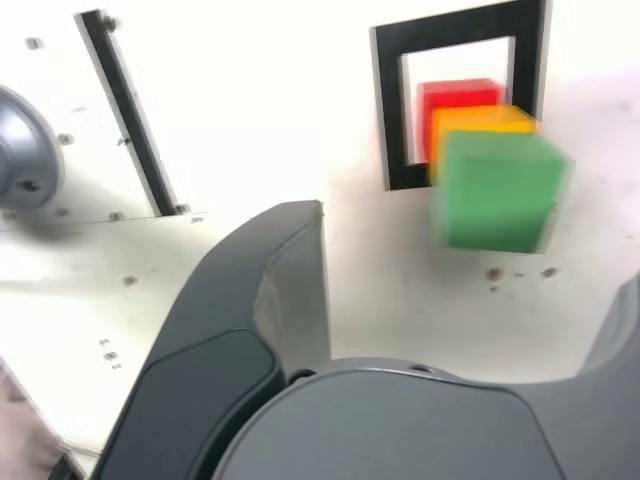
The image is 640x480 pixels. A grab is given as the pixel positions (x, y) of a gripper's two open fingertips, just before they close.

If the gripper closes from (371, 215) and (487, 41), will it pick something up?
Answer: No

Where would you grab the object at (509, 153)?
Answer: [[398, 173], [581, 163]]

